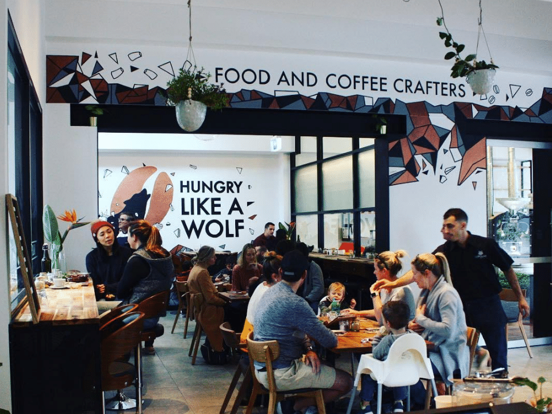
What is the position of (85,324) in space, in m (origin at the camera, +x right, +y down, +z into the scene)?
(-0.96, 0.60, 3.19)

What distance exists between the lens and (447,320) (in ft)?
15.0

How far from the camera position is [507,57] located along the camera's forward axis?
792 cm

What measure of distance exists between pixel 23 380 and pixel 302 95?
4.93 m

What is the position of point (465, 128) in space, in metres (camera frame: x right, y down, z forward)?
(2.38, -0.99, 7.96)

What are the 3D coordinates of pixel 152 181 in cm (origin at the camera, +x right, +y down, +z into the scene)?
(-242, -50, 1234)

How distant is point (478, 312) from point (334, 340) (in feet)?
6.41

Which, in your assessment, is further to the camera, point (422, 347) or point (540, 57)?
point (540, 57)

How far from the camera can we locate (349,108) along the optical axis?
7421mm

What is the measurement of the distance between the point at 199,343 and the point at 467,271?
12.5 feet

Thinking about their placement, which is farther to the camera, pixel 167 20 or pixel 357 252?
pixel 357 252

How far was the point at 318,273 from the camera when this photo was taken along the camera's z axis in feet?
24.1

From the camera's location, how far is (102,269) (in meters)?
6.41

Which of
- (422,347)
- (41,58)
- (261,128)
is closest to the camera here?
(422,347)

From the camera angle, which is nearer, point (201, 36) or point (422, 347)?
point (422, 347)

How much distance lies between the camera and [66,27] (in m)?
6.43

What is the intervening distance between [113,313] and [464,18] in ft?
18.5

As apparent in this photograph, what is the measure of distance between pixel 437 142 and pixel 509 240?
1742mm

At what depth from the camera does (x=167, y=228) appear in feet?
40.7

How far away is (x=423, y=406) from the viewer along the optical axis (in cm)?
491

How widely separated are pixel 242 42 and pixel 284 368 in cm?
389

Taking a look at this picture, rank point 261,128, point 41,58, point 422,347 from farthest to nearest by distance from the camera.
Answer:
point 261,128 > point 41,58 > point 422,347

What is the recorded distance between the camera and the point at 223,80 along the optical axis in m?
6.94
